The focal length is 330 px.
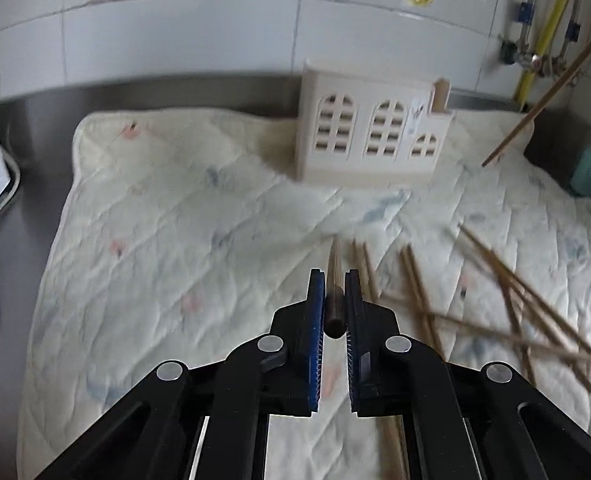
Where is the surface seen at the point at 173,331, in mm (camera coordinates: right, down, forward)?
(-94, 71, 233)

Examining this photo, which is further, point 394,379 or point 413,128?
point 413,128

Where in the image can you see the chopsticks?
(539, 304)

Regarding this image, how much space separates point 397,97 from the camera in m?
0.325

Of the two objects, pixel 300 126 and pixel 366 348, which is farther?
pixel 300 126

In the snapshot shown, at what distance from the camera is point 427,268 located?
0.987 feet

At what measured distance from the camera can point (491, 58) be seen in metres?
0.427

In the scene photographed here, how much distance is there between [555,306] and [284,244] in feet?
0.955

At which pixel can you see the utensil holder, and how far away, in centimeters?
(371, 129), 35.2 centimeters

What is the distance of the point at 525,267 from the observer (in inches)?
11.92

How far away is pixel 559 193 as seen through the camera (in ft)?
1.432

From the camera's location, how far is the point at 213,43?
35.6cm

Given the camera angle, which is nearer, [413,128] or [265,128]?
[413,128]

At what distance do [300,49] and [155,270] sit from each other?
32.7 centimetres

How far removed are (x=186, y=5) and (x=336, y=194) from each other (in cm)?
30.8

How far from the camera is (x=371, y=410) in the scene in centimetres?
6.6

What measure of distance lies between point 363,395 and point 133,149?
0.417 meters

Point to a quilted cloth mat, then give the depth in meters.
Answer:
(206, 225), 0.325 meters

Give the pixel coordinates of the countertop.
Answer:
(31, 193)

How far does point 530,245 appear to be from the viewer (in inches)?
13.11

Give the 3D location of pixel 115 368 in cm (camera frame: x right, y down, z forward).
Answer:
(-13.2, 9.6, 20.0)
